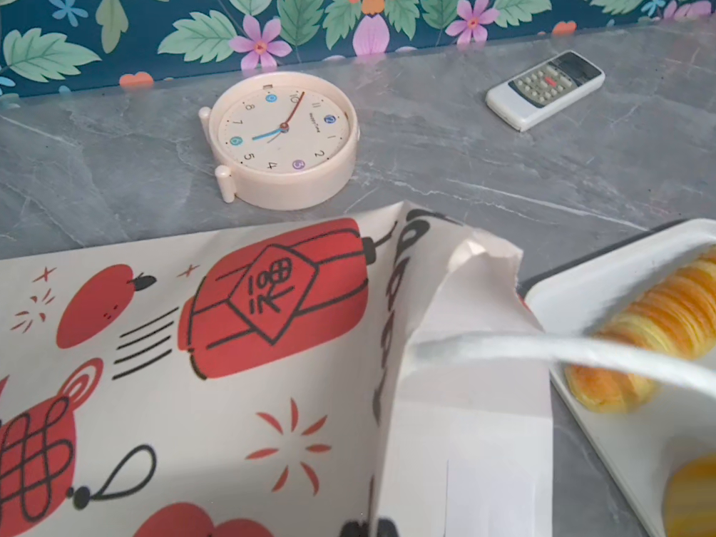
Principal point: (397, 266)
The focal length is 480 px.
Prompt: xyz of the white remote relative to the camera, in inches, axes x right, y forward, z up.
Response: [6.6, 18.8, 6.8]

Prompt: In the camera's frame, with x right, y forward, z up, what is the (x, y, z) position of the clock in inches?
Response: [-3.2, 16.0, 4.8]

